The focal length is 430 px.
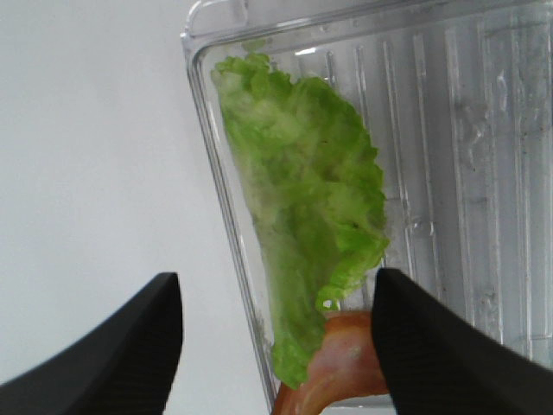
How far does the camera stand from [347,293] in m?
0.19

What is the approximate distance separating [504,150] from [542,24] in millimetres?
45

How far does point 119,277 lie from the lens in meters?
0.21

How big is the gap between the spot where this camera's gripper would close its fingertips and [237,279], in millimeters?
86

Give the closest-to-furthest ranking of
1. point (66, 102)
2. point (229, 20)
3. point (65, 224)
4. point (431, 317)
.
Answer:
1. point (431, 317)
2. point (229, 20)
3. point (66, 102)
4. point (65, 224)

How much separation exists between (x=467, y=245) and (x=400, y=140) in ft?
0.17

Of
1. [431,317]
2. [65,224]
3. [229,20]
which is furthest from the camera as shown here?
[65,224]

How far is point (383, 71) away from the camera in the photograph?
0.16 m

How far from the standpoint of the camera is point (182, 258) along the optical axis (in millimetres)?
205

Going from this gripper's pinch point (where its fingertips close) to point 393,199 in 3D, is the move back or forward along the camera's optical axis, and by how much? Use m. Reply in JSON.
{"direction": "forward", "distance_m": 0.058}

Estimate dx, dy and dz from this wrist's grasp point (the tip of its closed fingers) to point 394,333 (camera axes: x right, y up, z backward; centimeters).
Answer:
(2.9, -0.3, 1.8)

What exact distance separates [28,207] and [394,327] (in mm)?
187

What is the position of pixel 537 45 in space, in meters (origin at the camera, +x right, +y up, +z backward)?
(0.093, 0.051, -0.153)

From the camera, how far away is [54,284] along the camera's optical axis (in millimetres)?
223

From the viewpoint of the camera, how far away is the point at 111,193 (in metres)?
0.20

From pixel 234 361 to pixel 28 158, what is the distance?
0.14 metres

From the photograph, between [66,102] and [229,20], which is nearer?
[229,20]

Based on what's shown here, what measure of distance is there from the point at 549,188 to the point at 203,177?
14.0 cm

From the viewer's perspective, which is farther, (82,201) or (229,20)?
(82,201)

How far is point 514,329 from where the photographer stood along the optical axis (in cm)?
18.7

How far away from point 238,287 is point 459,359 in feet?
0.46

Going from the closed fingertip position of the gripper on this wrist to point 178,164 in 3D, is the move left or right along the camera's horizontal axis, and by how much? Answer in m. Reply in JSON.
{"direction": "left", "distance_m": 0.043}

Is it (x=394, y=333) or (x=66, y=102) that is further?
(x=66, y=102)

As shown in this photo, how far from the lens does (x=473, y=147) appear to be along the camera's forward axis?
16.7 cm

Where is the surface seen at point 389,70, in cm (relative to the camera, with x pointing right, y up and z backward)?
(4.4, 4.5, -16.4)

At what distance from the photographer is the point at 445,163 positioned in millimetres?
171

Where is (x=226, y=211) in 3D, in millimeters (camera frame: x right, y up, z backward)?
(-22, -10, -194)
